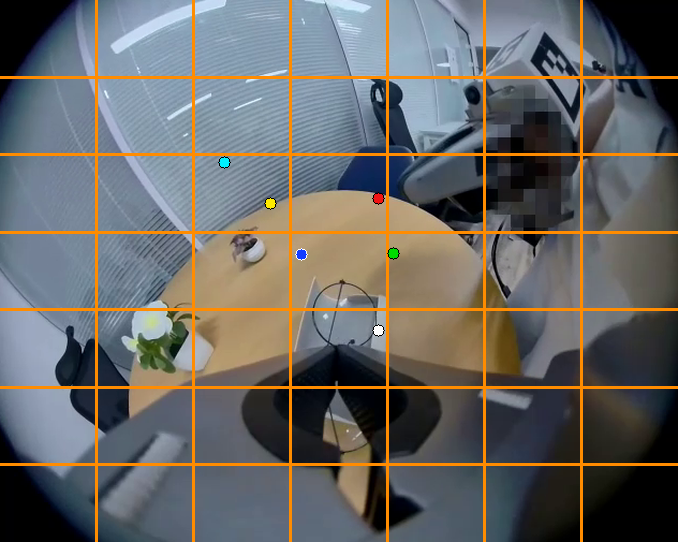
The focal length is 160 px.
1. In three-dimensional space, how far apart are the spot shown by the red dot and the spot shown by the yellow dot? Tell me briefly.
Approximately 553 millimeters.
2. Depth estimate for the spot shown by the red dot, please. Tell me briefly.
438 millimeters or so.
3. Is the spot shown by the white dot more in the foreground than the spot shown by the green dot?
Yes.
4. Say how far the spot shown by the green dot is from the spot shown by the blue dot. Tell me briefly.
approx 195 millimeters
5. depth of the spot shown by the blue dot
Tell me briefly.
356 millimeters.
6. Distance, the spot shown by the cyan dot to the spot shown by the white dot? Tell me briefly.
About 810 millimeters, straight-line.
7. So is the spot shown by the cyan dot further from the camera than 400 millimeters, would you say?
Yes.
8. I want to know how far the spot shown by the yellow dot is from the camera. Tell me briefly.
About 729 millimeters.
